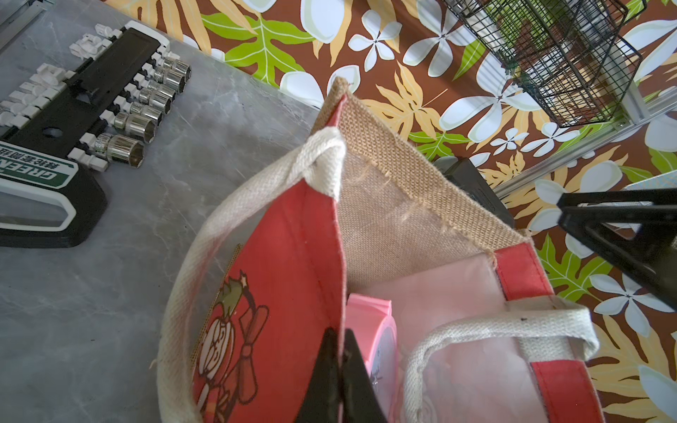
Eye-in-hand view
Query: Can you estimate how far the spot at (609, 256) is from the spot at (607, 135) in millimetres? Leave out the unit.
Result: 787
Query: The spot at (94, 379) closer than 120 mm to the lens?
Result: no
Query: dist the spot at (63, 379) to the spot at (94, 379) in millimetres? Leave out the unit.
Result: 18
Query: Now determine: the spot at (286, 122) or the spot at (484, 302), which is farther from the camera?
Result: spot at (286, 122)
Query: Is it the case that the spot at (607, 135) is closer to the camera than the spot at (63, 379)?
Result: no
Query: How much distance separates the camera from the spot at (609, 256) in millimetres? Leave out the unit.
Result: 171
